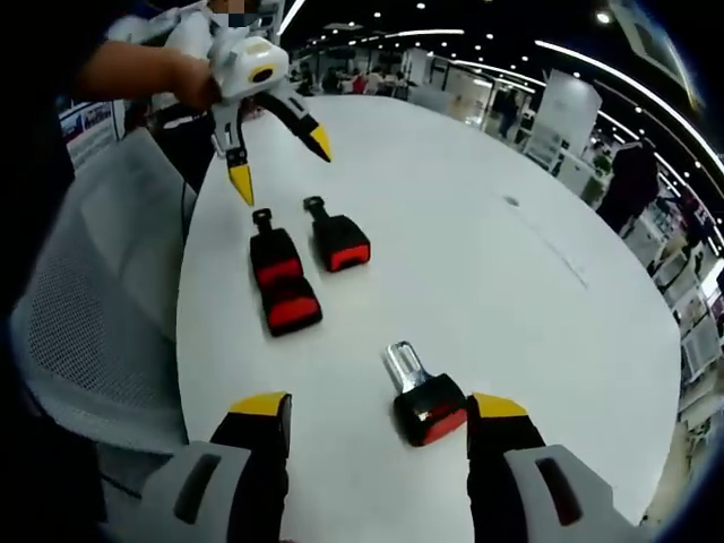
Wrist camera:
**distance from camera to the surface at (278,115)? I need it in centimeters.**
Close to 22.3 centimeters.

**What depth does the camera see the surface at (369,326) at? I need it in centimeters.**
Estimated at 22.4 centimeters.

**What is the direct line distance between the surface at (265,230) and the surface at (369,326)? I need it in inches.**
Looks like 7.3 inches.

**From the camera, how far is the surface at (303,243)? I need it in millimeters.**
Its depth is about 288 millimeters.

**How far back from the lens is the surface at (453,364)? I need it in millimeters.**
Close to 204 millimeters.

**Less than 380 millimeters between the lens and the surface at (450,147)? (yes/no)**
No

